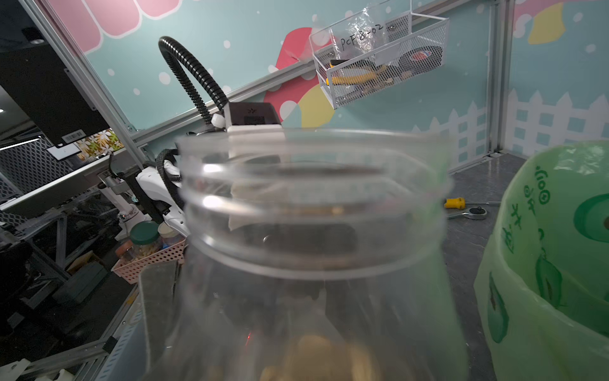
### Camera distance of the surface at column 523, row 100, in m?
0.580 meters.

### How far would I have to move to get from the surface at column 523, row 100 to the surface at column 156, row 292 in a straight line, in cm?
87.4 centimeters.

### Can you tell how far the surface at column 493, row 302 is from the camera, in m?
0.175 meters.

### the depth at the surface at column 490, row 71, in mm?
609 millimeters.

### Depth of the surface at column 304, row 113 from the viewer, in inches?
24.1 inches.

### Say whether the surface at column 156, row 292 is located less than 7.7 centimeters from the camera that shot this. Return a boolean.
False

